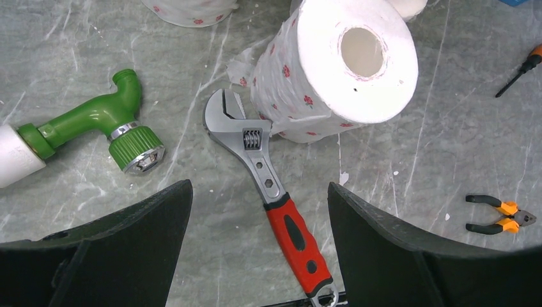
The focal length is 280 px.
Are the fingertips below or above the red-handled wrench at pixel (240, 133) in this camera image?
below

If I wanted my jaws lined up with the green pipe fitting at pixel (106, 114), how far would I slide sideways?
left by 12.7 centimetres

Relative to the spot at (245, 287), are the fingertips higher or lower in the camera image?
higher

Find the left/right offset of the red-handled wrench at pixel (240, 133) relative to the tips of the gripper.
left by 2.5 centimetres

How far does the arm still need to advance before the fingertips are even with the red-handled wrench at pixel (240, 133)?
about 10.7 centimetres

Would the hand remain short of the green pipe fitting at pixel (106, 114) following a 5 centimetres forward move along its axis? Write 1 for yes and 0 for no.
1

